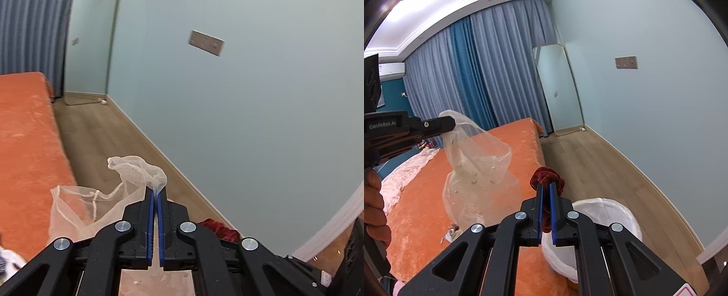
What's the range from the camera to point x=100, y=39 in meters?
Around 1.71 meters
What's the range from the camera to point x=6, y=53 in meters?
Around 1.10 meters
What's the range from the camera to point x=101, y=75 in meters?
Around 1.95 meters
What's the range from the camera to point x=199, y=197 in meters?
Around 1.28 meters
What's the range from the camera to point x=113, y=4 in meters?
Around 1.58 meters
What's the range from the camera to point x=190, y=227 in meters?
Around 0.08 meters
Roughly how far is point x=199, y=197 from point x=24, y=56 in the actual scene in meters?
Around 1.93 meters
